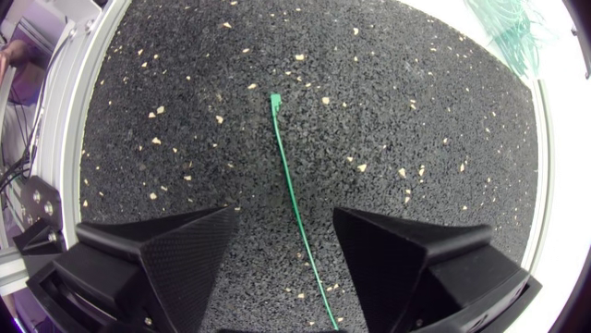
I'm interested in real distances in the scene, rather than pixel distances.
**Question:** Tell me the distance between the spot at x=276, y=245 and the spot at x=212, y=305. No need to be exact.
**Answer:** As the crow flies, the spot at x=276, y=245 to the spot at x=212, y=305 is 74 millimetres.

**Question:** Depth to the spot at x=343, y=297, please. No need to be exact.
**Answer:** In this image, the depth of the spot at x=343, y=297 is roughly 125 millimetres.

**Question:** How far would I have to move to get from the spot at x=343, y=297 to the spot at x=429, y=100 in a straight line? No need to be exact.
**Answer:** The estimated distance from the spot at x=429, y=100 to the spot at x=343, y=297 is 165 millimetres.

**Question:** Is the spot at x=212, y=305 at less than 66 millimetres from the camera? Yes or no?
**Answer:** No

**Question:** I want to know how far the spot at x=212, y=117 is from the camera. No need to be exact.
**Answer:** From the lens, the spot at x=212, y=117 is about 131 millimetres away.

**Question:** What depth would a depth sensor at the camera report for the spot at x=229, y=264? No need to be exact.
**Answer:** The spot at x=229, y=264 is at a depth of 125 millimetres.

